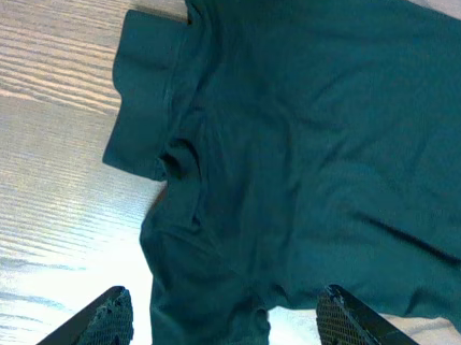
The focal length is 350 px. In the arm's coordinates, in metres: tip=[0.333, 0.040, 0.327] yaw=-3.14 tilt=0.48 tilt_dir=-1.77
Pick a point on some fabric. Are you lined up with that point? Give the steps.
Fabric: pixel (344, 121)
Spot straight below the gripper: (195, 211)
Offset right in the picture ~ 0.188 m
Offset up in the picture ~ 0.116 m
Picture right, in the arm's axes = (cos(yaw), sin(yaw)) = (cos(-3.14), sin(-3.14)) = (-1.000, -0.002)
Picture up, in the arm's axes = (-sin(yaw), cos(yaw)) = (0.002, -1.000)
Move = offset right * picture right + offset up * picture up = 0.188 * (-1.000, -0.002) + 0.116 * (0.002, -1.000) = (-0.188, -0.116) m
New position = tip + move = (0.333, 0.040) + (-0.188, -0.116) = (0.145, -0.076) m
Length of the move = sqrt((-0.188)**2 + (-0.116)**2) = 0.221 m
Lined up (within 0.02 m)? 0.221 >= 0.02, so no
